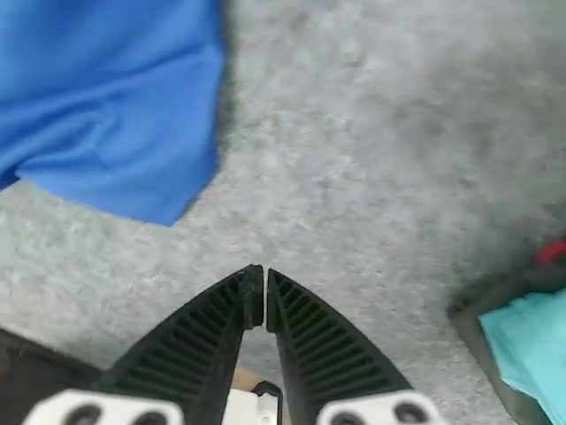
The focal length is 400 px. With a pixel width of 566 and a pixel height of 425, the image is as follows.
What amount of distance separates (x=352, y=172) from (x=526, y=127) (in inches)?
3.60

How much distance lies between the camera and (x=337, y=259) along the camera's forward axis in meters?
0.238

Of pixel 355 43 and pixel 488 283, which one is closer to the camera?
pixel 355 43

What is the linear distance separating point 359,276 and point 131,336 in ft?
0.506

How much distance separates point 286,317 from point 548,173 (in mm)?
183

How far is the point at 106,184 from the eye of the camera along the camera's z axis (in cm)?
20.4

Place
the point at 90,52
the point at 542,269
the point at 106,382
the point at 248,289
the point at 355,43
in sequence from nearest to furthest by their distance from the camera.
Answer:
1. the point at 106,382
2. the point at 248,289
3. the point at 90,52
4. the point at 355,43
5. the point at 542,269

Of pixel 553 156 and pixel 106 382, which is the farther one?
pixel 553 156

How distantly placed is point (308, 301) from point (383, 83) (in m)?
0.129

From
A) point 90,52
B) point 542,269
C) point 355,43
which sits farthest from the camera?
point 542,269

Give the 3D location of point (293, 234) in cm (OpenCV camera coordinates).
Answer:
(0.1, 1.2, 23.2)

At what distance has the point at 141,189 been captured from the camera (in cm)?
20.6

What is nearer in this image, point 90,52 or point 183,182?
point 90,52

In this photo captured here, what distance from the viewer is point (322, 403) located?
8.1cm

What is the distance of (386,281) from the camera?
0.244m

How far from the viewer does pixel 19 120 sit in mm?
186

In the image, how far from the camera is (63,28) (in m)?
0.157

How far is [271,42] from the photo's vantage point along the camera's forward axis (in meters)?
0.193

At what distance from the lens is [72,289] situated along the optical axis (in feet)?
0.817

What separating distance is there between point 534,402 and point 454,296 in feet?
0.258

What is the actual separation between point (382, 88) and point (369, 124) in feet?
0.061

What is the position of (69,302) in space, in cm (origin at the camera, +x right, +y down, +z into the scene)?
(-14.0, 5.6, 25.3)

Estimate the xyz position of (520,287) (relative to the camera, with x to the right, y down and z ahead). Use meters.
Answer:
(0.125, 0.040, 0.218)
